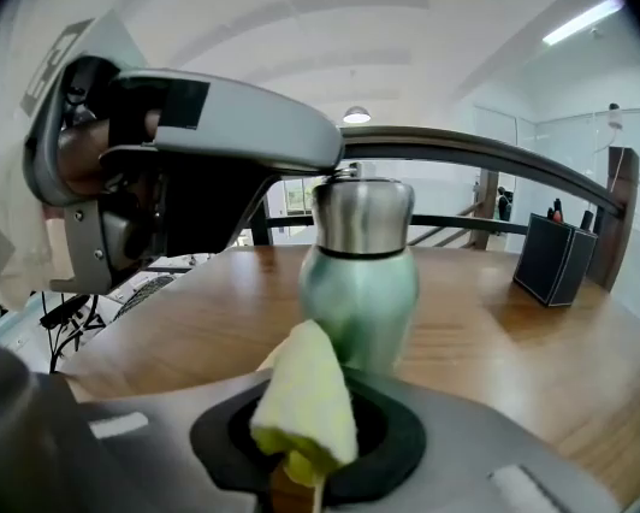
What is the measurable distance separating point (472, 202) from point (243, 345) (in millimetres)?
2605

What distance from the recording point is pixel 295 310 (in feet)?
0.716

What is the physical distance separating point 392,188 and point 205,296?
295 mm

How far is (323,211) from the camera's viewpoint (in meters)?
0.088

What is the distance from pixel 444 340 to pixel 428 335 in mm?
16

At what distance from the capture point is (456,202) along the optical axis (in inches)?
73.27

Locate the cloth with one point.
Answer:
[307,402]

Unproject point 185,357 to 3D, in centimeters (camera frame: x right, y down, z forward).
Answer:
(-13.6, 9.9, 14.1)

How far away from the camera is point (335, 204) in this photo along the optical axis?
0.273 ft

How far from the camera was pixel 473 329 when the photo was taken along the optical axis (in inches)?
6.04

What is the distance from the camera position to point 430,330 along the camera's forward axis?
0.163 meters

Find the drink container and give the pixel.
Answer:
(360,282)

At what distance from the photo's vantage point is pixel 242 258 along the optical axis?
0.421 m

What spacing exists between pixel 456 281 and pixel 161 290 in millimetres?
526

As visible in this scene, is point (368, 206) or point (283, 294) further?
point (283, 294)

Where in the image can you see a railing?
[504, 157]

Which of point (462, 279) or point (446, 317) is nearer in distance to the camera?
point (446, 317)

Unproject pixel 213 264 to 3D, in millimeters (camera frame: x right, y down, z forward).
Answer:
(-254, 15, 396)

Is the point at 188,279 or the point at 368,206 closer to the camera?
the point at 368,206

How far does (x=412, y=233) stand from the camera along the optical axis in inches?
79.18
